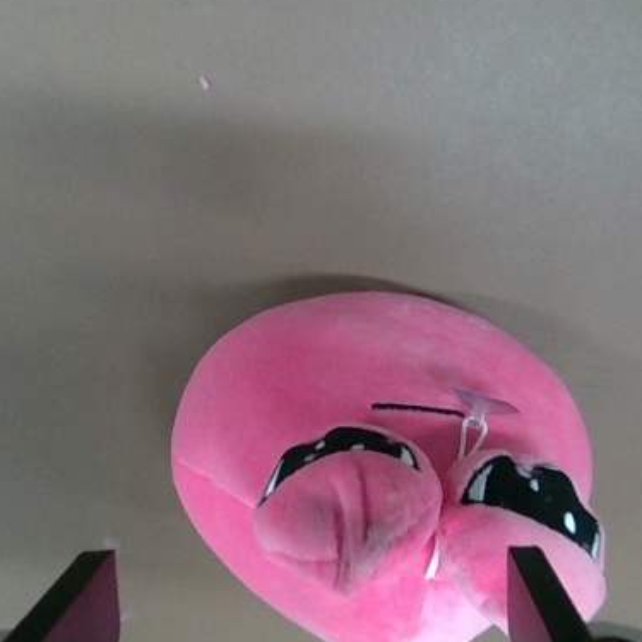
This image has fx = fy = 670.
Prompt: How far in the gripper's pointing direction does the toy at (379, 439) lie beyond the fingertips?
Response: Roughly 4.2 centimetres

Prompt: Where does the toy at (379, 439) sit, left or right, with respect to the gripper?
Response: Right

